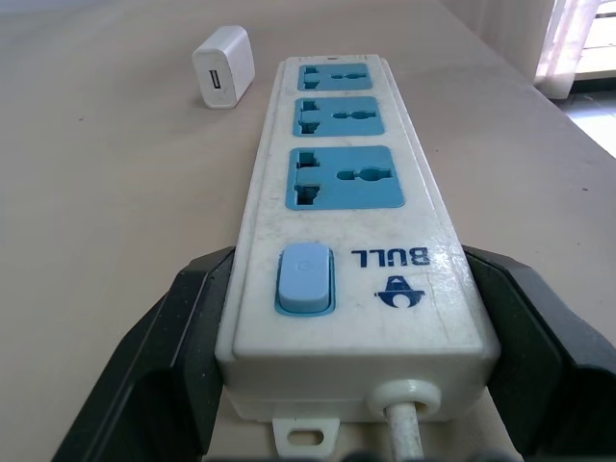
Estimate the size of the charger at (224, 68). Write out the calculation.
Real span ≈ 4.8 cm
Edges: (216, 30), (233, 107)
Span in the image = √((233 − 216)² + (107 − 30)²) = 79 px
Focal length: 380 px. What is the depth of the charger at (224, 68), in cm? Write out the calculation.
Depth = focal length × real span / span in the image = 380 × 4.8 / 79 = 23.1 cm
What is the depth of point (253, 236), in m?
0.10
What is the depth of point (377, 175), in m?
0.12
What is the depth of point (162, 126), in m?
0.22
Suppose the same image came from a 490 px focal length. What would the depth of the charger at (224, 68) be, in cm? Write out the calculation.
Depth = focal length × real span / span in the image = 490 × 4.8 / 79 = 29.8 cm
